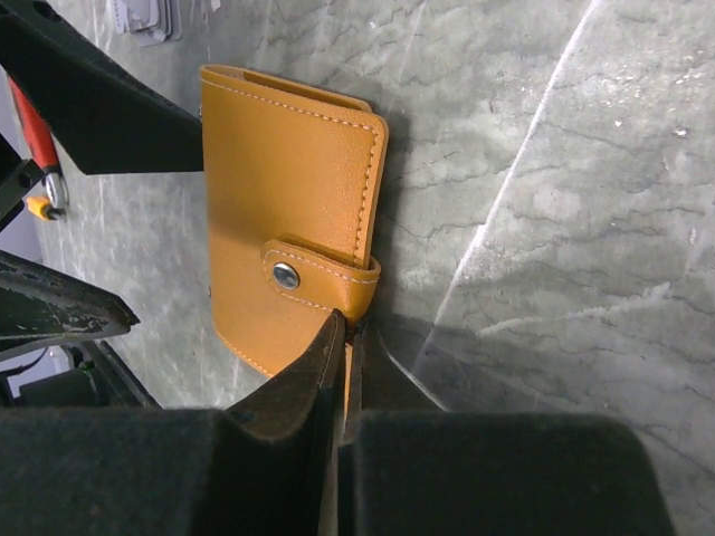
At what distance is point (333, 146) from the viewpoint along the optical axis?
127 mm

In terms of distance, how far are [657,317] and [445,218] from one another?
52 millimetres

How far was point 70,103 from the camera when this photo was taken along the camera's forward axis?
7.35 inches

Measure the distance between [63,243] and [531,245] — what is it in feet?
1.70

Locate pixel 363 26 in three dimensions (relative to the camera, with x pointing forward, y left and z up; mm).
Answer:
(129, -2, 65)

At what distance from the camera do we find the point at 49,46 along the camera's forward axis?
0.561 feet

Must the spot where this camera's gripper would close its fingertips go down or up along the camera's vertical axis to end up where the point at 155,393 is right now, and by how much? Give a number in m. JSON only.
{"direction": "down", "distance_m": 0.075}

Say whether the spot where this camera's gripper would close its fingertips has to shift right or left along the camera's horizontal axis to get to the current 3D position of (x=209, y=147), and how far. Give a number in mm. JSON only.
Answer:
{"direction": "left", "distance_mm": 47}

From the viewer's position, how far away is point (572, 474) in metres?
0.03

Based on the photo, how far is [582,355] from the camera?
0.336 ft

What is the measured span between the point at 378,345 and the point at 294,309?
0.05 metres

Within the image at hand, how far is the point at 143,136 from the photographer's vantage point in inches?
7.63

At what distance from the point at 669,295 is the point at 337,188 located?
81mm

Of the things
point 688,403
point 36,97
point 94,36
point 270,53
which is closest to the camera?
point 688,403

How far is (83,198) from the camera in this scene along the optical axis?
39.8cm

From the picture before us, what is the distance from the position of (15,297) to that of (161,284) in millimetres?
167

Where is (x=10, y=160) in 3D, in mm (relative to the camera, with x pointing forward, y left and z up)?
(207, 147, 46)

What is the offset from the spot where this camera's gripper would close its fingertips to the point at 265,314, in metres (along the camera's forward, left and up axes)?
(0.020, 0.031, 0.002)

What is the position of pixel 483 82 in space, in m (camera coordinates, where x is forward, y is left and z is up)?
(0.106, -0.028, 0.041)

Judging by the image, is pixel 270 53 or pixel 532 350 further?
pixel 270 53

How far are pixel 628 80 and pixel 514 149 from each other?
2.5 centimetres

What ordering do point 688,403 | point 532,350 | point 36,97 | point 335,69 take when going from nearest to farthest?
1. point 688,403
2. point 532,350
3. point 335,69
4. point 36,97

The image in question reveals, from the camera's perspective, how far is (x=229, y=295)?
0.18 meters

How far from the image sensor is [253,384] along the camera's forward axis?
23.1 centimetres

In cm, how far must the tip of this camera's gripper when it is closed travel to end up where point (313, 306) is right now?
1.4

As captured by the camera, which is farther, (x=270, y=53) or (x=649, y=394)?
(x=270, y=53)

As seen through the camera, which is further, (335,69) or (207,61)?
(207,61)
